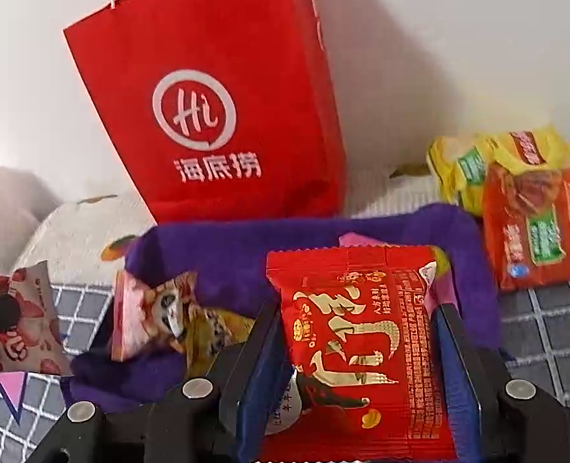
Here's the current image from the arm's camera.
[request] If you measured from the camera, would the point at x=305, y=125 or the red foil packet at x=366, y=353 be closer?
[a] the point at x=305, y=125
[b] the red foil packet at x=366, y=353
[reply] b
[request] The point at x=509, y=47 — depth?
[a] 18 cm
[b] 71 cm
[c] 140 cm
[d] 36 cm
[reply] d
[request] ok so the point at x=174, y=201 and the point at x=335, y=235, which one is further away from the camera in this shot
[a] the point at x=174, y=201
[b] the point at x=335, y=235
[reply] a
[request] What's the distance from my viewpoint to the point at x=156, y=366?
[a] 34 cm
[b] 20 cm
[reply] a
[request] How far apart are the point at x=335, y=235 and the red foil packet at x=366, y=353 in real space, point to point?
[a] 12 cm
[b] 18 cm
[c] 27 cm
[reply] c
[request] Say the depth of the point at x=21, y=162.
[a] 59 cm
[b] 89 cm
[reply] a
